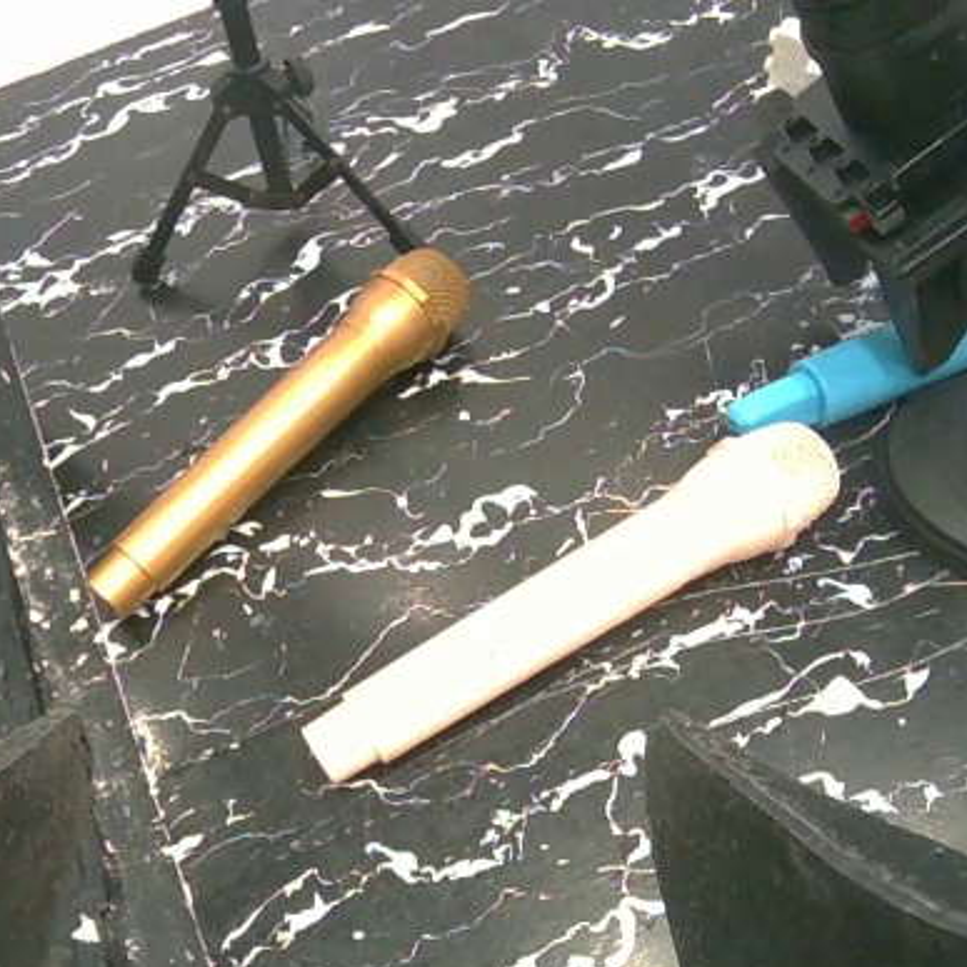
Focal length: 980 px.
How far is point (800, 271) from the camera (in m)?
0.490
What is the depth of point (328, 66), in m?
0.663
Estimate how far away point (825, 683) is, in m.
0.372
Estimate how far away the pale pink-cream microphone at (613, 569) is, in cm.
37.8
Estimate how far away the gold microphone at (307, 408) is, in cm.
46.4
